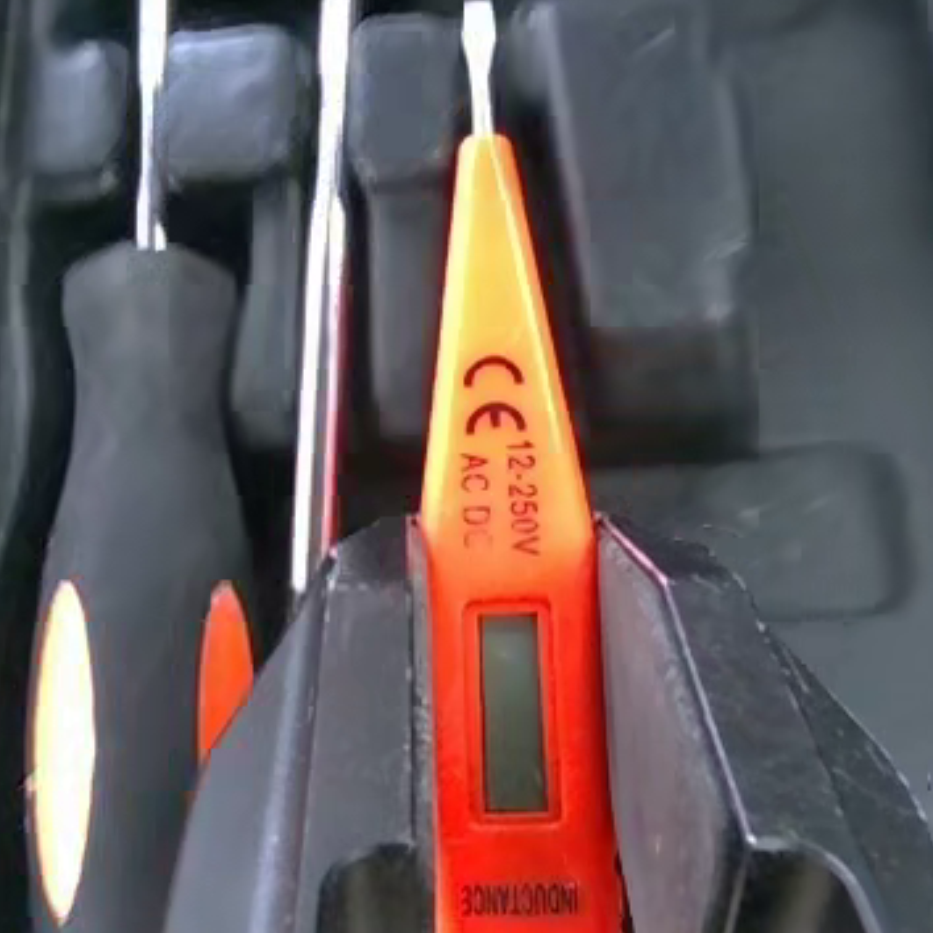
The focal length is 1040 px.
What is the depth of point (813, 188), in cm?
12.9
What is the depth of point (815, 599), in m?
0.12
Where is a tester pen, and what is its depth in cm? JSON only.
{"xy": [496, 628], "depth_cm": 9.1}
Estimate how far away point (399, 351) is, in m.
0.11
